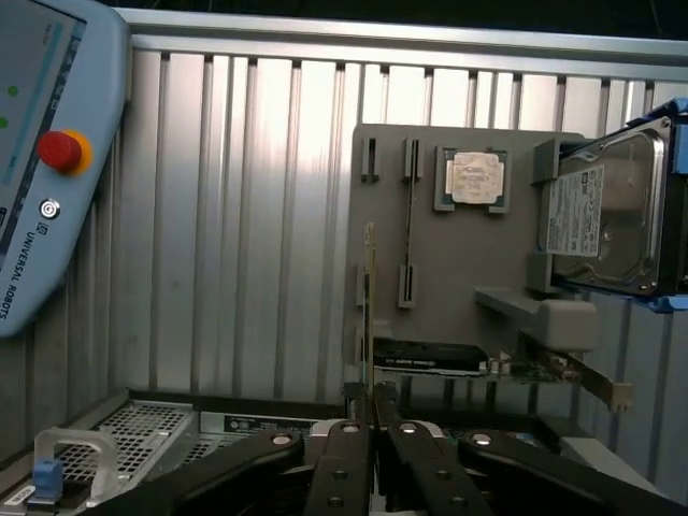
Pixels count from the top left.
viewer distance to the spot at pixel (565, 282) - 0.33 m
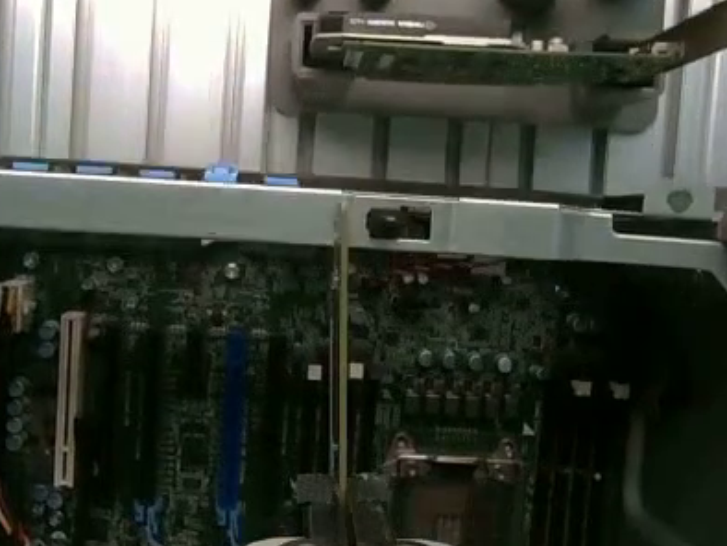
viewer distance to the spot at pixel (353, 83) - 0.37 m
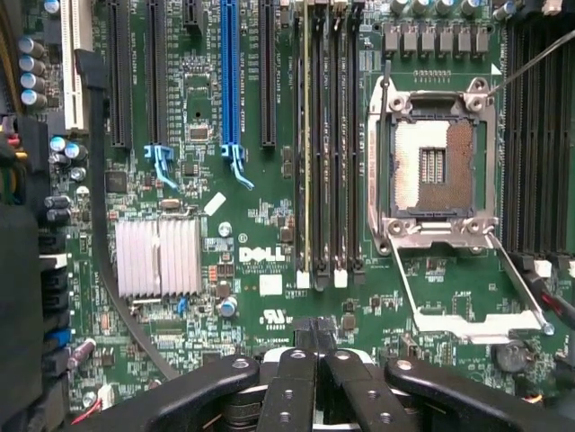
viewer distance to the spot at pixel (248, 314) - 0.21 m
